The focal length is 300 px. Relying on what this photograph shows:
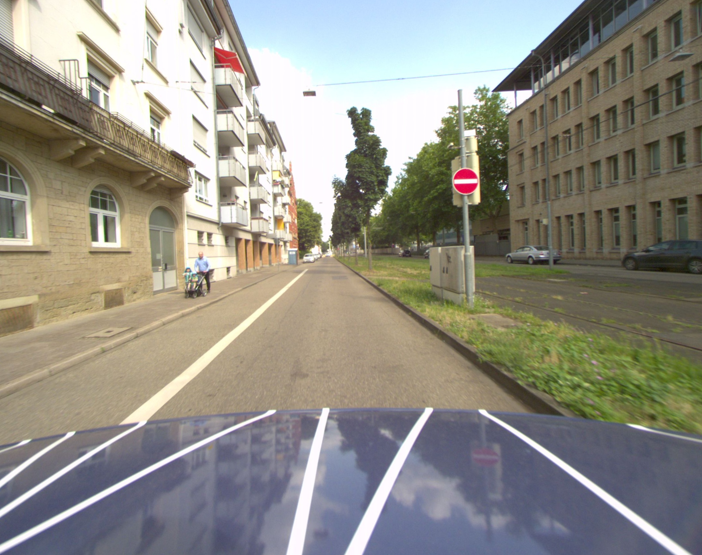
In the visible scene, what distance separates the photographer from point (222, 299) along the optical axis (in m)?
11.6

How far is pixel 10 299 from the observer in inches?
226

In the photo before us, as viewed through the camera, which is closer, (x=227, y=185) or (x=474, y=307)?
(x=474, y=307)

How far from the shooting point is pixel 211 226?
16596mm

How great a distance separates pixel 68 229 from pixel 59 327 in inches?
96.6

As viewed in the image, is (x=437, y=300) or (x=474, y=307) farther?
(x=437, y=300)

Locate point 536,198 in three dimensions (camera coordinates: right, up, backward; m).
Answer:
(17.07, 7.42, -29.68)

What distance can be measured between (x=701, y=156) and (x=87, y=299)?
92.4 ft

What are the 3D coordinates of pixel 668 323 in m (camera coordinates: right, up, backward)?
(6.00, -0.84, -6.45)

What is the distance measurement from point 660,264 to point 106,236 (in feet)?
73.8

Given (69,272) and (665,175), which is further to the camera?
(665,175)

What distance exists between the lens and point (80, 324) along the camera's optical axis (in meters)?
7.29

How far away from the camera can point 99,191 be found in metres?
8.40

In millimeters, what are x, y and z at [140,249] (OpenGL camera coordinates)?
(-7473, 978, -10104)

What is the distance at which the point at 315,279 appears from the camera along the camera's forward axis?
18350 millimetres

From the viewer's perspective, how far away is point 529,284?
12.9 metres

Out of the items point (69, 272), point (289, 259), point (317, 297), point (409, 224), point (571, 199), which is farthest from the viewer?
point (409, 224)

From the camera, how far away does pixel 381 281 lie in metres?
14.5

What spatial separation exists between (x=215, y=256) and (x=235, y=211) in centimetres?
305

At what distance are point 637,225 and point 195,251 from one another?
26.3 metres

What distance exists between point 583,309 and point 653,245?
17649mm

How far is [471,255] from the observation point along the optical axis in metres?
43.0

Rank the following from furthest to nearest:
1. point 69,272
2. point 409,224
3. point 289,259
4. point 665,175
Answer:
1. point 409,224
2. point 289,259
3. point 665,175
4. point 69,272
